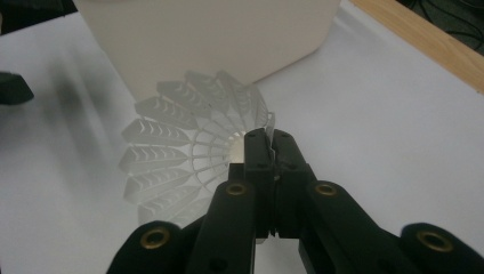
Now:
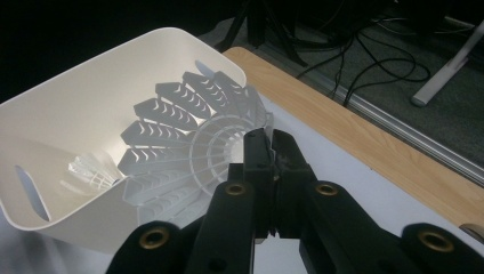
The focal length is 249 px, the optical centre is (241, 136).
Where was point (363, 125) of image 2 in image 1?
[464, 50]
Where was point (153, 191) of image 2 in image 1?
moved
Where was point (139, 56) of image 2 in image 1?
out of view
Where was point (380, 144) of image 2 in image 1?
out of view
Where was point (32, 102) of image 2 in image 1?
out of view
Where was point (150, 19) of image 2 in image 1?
out of view
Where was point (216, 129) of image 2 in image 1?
moved
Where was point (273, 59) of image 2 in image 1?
hidden
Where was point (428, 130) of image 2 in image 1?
hidden
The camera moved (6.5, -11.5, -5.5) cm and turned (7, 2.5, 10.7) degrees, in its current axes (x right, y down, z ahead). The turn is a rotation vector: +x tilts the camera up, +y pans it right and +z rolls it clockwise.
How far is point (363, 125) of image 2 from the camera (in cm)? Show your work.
Match in image 1: (464, 50)
Lens distortion: small
Corrected for the turn = (464, 50) rotated by (-7, -2.5, -10.7) degrees = (421, 50)
Parallax in y = 50 - 125 = -75 px
Pixels from centre = 50 - 136 = -86 px
Depth = (focal length * move down - pixels from centre * move ahead) / parallax = (249 * (-11.5) - (-86) * (-5.5)) / (-75) = (-2863.5 - 473) / (-75) = -3336.5 / (-75) = 44.5 cm
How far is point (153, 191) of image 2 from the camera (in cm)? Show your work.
Match in image 1: it moved, so can't triangulate
Depth by eye ~ 15.0 cm
